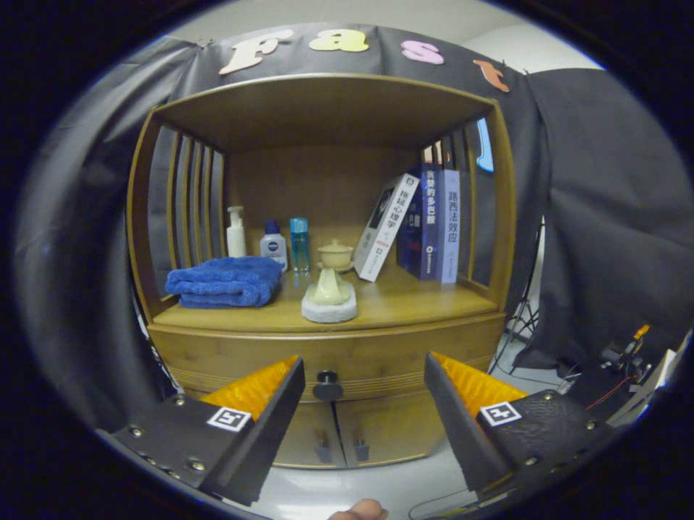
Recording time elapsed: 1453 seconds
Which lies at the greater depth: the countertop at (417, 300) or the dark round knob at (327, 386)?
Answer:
The countertop.
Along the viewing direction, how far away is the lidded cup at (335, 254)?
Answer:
51 centimeters.
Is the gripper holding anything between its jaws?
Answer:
No, the jaws are open and empty.
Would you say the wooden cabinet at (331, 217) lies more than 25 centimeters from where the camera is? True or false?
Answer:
True.
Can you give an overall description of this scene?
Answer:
An open gripper faces a wooden cabinet whose open shelf holds a folded blue towel, some bottles, a lidded pot and several books. Dark cloth hangs around the cabinet, with colorful cut-out letters attached above it.
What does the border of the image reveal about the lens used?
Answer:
The dark curved edges and bent lines point to a wide fisheye-style lens.
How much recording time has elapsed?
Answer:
The elapsed recording time is 1453 seconds.
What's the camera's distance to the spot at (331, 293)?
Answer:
30 centimeters.
